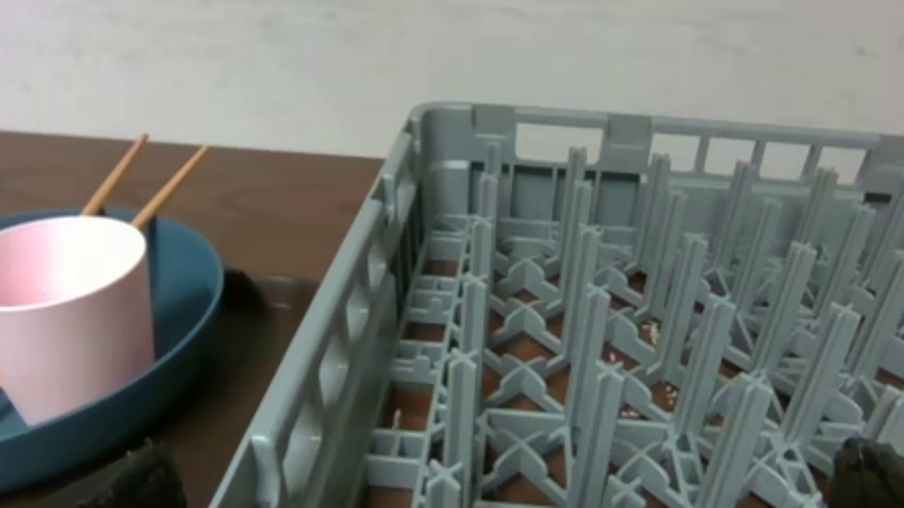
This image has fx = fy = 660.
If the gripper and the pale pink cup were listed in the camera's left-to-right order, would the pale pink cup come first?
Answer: yes
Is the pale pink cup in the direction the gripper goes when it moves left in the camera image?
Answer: yes
